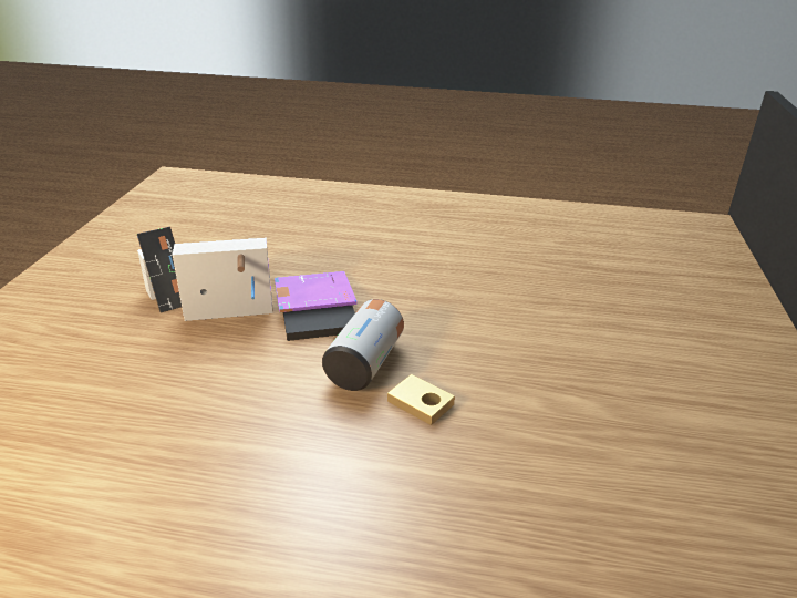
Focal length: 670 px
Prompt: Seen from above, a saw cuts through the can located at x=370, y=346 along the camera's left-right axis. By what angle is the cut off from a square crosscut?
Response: 20 degrees

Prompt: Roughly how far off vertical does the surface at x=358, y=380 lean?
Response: 1 degree

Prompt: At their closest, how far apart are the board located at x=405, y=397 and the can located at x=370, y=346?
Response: 2.5 cm

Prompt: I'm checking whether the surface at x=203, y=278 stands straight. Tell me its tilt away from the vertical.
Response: 0 degrees

